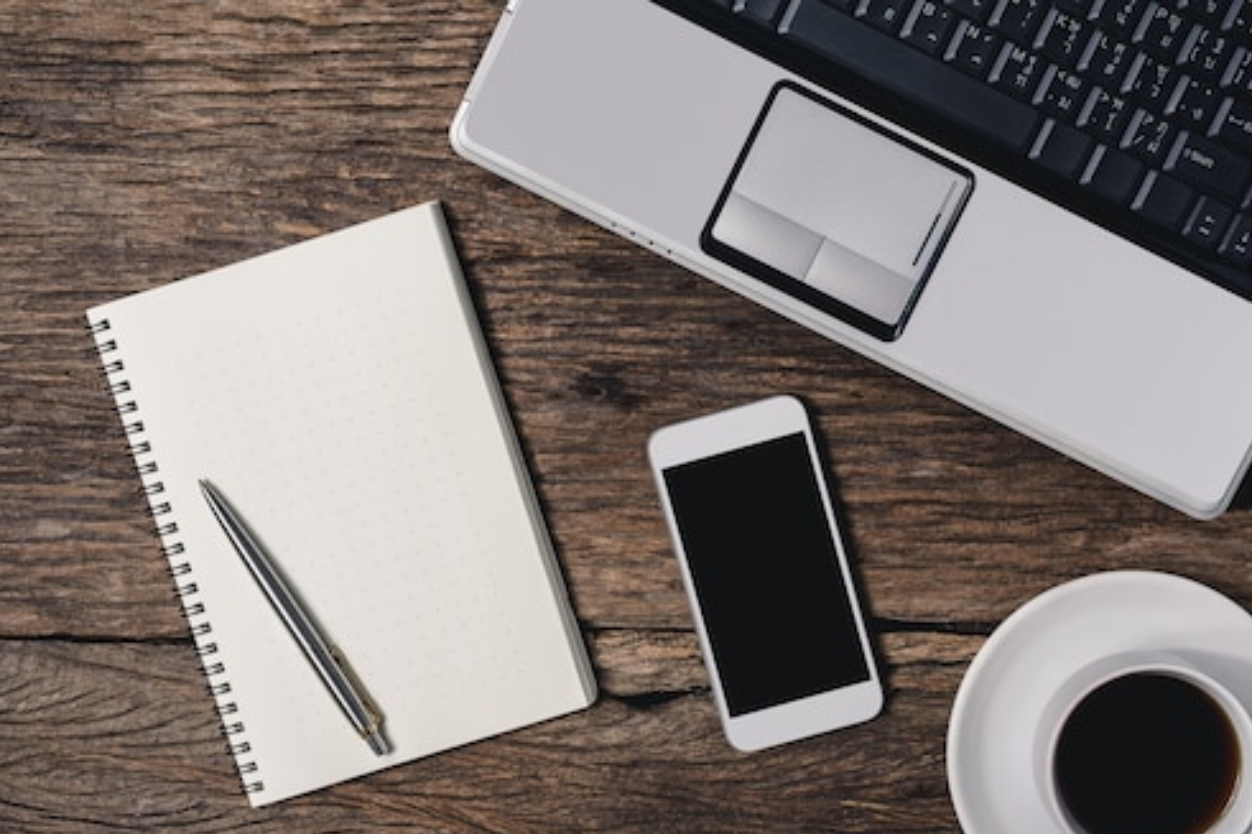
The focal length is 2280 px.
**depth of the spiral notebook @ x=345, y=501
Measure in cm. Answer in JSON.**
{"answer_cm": 92.4}

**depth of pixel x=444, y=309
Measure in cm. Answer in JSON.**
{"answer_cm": 91.5}

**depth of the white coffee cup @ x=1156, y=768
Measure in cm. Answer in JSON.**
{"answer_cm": 90.2}

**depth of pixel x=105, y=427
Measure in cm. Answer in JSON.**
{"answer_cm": 93.3}

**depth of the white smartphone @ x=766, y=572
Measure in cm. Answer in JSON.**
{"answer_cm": 92.0}

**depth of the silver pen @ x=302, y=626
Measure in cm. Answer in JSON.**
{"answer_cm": 92.2}

